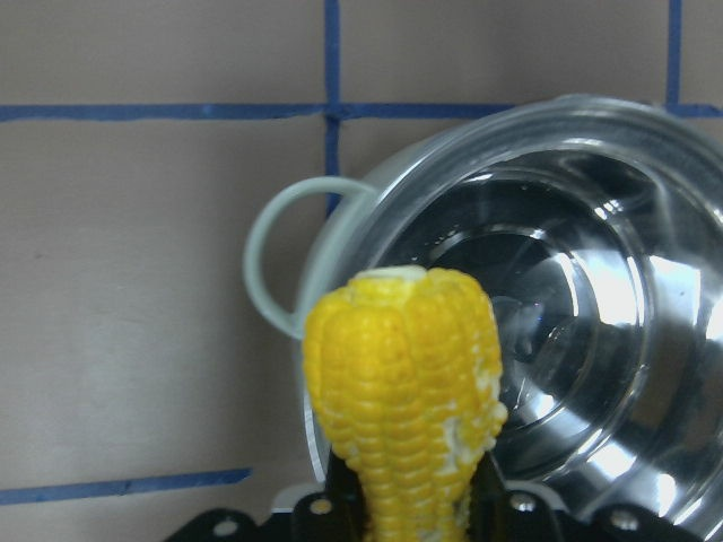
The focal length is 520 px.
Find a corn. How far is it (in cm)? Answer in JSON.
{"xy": [402, 367], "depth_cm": 12.1}
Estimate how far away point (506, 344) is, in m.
0.332
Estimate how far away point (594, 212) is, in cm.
29.5
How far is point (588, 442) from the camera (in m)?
0.326
